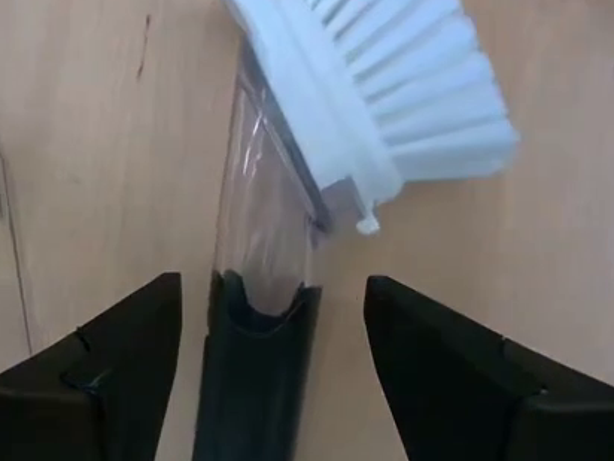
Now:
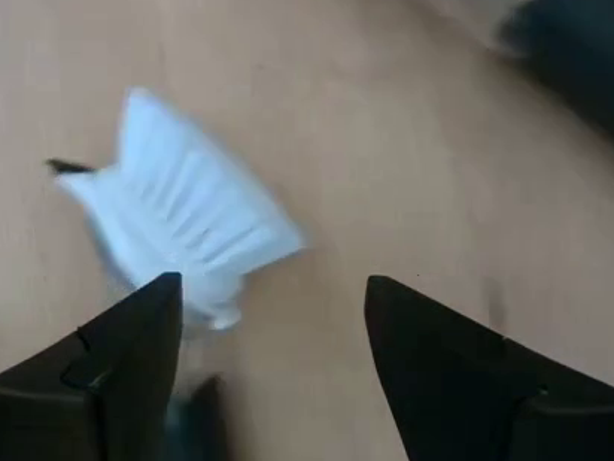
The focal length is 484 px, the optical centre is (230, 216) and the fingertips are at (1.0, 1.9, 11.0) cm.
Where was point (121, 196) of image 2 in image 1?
[305, 25]
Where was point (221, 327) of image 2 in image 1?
[364, 231]
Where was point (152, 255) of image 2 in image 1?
[320, 108]
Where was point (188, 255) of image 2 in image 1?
[375, 128]
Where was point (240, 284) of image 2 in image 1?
[401, 190]
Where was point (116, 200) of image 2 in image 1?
[297, 28]
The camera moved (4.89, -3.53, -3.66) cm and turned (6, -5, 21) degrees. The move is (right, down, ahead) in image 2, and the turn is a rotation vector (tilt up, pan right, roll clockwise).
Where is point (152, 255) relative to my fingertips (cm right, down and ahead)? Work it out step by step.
Match in image 1: (320, 108)
Lens distortion: small
Corrected for the turn = (320, 108) rotated by (-6, 5, -21) degrees = (325, 125)
Parallax in x = 325 − 152 = 173 px
Pixels from centre = 325 − 230 = 95 px
Depth = (focal length × move right − pixels from centre × move ahead) / parallax = (484 × 4.89 − 95 × (-3.66)) / 173 = (2366.76 − (-347.7)) / 173 = 2714.46 / 173 = 15.7 cm
Right of the camera = (x − centre x) × depth / focal length = (152 − 230) × 15.7 / 484 = -2.5 cm
Down from the camera = (y − centre y) × depth / focal length = (255 − 216) × 15.7 / 484 = 1.3 cm
Offset = (right, down, depth) − fingertips = (-2.5, 1.3, 15.7) − (1.0, 1.9, 11.0) = (-3.5, -0.6, 4.7) cm
Would closing now pinch that exact spot? no
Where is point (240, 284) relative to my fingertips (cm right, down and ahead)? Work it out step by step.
Match in image 1: (401, 190)
Lens distortion: small
Corrected for the turn = (401, 190) rotated by (-6, 5, -21) degrees = (436, 171)
Parallax in x = 436 − 240 = 196 px
Pixels from centre = 436 − 230 = 206 px
Depth = (focal length × move right − pixels from centre × move ahead) / parallax = (484 × 4.89 − 206 × (-3.66)) / 196 = (2366.76 − (-753.96)) / 196 = 3120.72 / 196 = 15.9 cm
Right of the camera = (x − centre x) × depth / focal length = (240 − 230) × 15.9 / 484 = 0.3 cm
Down from the camera = (y − centre y) × depth / focal length = (284 − 216) × 15.9 / 484 = 2.2 cm
Offset = (right, down, depth) − fingertips = (0.3, 2.2, 15.9) − (1.0, 1.9, 11.0) = (-0.7, 0.3, 4.9) cm
Would closing now pinch that exact spot? no
